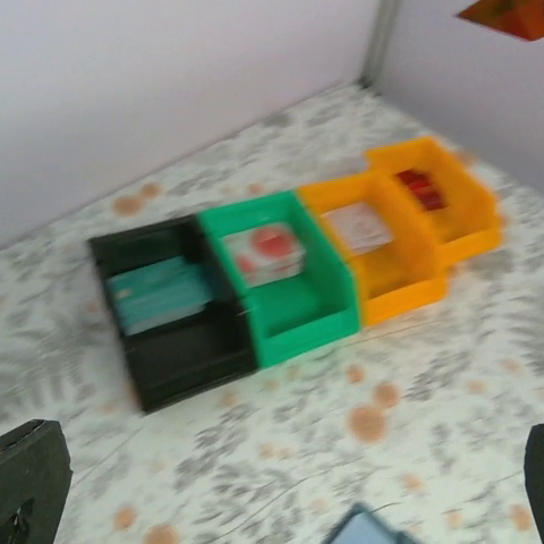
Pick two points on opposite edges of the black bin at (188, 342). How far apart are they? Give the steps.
Real size ~ 18.3 cm
Edge pixels: (148, 225), (203, 390)
Size in the image = sqrt((203 - 148)**2 + (390 - 225)**2) = 174 px
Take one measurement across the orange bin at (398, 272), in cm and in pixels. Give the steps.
Real size ~ 18.2 cm
Edge pixels: (348, 177), (413, 307)
Size in the image = sqrt((413 - 348)**2 + (307 - 177)**2) = 145 px
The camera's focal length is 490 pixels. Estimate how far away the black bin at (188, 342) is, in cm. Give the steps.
Distance from the camera = focal length * real size / size in the image = 490 * 18.3 / 174 = 51.5 cm
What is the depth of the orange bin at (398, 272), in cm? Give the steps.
Distance from the camera = focal length * real size / size in the image = 490 * 18.2 / 145 = 61.5 cm
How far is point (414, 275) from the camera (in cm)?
60.4
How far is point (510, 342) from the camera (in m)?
0.58
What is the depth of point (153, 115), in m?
0.63
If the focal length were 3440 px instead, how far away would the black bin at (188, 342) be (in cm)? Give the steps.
Distance from the camera = focal length * real size / size in the image = 3440 * 18.3 / 174 = 361.8 cm
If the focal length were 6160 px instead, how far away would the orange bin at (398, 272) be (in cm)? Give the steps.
Distance from the camera = focal length * real size / size in the image = 6160 * 18.2 / 145 = 773.2 cm
